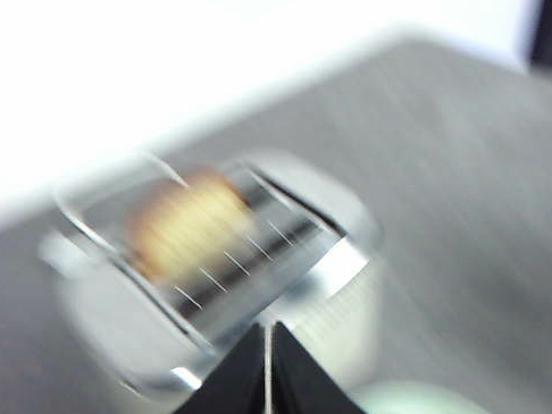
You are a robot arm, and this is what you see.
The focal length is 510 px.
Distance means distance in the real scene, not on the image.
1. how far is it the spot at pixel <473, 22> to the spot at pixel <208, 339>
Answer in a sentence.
From the spot at pixel <473, 22> to the spot at pixel <208, 339> it is 1.317 meters.
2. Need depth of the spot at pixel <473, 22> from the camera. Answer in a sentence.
The camera is separated from the spot at pixel <473, 22> by 1.385 meters.
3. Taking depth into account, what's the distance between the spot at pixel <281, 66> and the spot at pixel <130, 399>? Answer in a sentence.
Measured point to point, the spot at pixel <281, 66> and the spot at pixel <130, 399> are 0.762 meters apart.
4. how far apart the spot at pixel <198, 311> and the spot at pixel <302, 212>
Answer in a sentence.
Taking depth into account, the spot at pixel <198, 311> and the spot at pixel <302, 212> are 0.132 meters apart.
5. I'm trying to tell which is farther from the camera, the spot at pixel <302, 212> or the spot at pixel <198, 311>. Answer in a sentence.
Between the spot at pixel <198, 311> and the spot at pixel <302, 212>, the one that lies farther from the camera is the spot at pixel <302, 212>.
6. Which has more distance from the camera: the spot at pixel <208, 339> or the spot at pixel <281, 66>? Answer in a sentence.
Of the spot at pixel <281, 66> and the spot at pixel <208, 339>, the one sitting further away is the spot at pixel <281, 66>.
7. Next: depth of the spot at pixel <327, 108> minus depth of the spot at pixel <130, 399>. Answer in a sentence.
The difference in camera distance, the spot at pixel <327, 108> minus the spot at pixel <130, 399>, is 0.593 meters.
